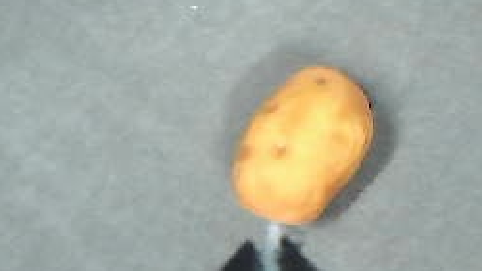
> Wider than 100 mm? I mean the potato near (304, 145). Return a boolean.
False
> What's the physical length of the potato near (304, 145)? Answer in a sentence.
The length of the potato near (304, 145) is about 88 mm.
